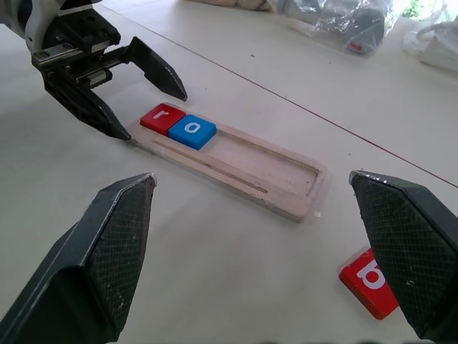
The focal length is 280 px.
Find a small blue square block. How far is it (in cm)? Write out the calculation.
Pixel: (191, 130)
Edge pixels: (176, 123), (209, 138)
Size in the image = √((209 - 176)² + (138 - 123)²) = 36 px
Physical size ≈ 3.2 cm
Depth = focal length · physical size / size in the image = 280 · 3.2 / 36 = 24.9 cm
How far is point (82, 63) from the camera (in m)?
0.222
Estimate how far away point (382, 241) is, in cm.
8.2
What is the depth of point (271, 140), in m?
0.245
